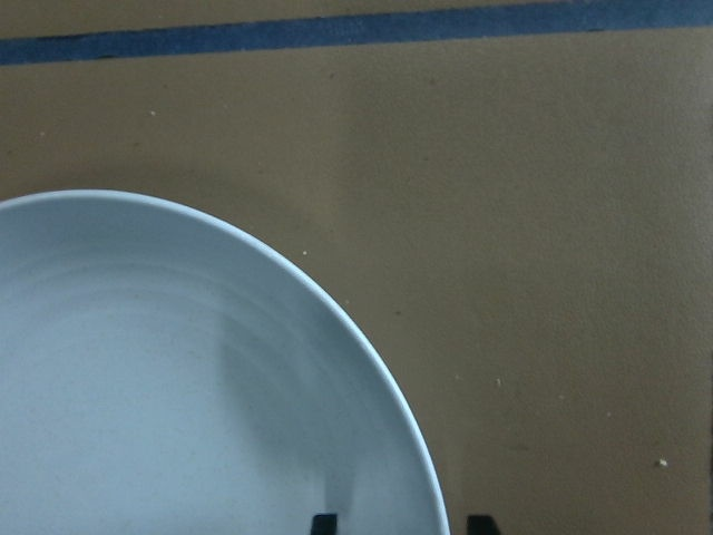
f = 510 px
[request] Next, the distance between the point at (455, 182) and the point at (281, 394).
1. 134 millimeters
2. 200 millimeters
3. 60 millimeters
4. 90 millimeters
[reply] 4.
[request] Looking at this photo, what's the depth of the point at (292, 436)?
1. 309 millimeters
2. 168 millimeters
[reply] 2.
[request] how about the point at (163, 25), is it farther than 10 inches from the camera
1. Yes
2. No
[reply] 2.
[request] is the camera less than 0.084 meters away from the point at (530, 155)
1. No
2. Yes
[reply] 1.
